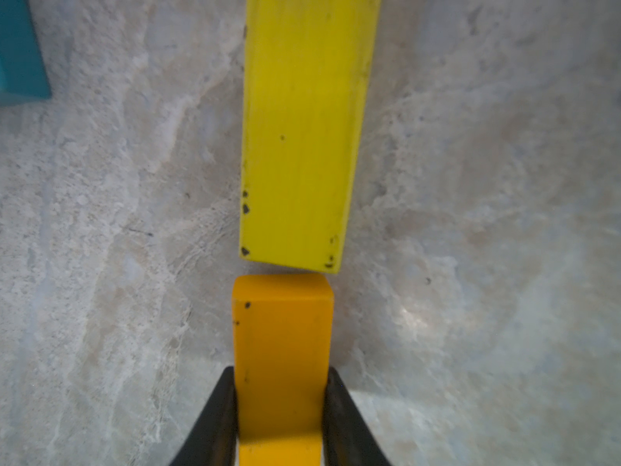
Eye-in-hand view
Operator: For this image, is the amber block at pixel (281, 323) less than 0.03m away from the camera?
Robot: no
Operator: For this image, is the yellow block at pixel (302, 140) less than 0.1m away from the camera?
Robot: yes
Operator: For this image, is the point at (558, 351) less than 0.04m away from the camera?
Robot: no
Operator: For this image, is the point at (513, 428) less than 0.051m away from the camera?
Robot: no
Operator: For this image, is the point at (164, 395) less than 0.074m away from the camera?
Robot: no
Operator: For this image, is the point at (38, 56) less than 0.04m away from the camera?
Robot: no
